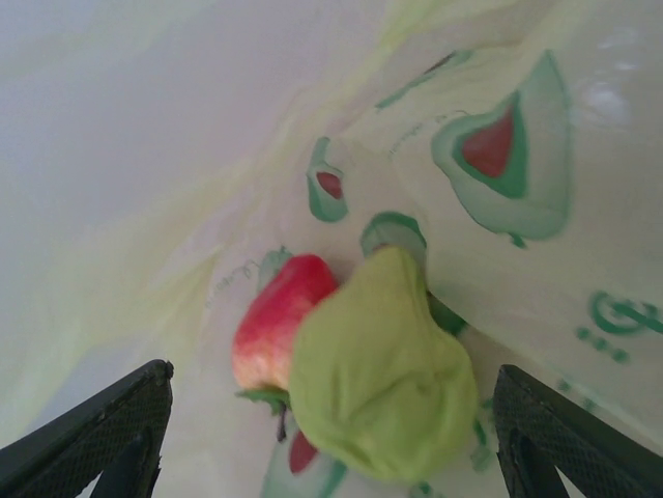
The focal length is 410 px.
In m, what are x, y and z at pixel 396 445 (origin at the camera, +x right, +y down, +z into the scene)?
(0.022, 0.064, 0.131)

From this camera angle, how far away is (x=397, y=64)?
226 millimetres

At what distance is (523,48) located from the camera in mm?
172

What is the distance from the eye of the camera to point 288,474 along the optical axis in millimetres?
222

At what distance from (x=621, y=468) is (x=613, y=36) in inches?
5.98

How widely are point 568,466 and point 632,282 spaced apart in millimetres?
81

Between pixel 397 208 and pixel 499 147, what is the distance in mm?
55

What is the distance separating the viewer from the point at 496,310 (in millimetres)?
159

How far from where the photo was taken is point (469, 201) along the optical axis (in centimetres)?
17.6

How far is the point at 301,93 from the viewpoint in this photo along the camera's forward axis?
289mm

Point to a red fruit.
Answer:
(278, 316)

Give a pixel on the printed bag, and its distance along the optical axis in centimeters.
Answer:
(497,156), 17.1 centimeters

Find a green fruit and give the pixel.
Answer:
(378, 367)

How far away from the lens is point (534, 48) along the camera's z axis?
0.169 m

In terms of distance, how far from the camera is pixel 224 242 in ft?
1.075

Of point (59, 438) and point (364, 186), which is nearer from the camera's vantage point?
point (59, 438)

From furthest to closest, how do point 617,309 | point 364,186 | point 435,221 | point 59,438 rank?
point 364,186
point 435,221
point 617,309
point 59,438

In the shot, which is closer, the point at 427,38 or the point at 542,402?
the point at 542,402

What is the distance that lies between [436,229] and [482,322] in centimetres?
4.6

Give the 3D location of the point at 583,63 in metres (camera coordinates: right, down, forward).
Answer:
(0.097, -0.069, 0.153)
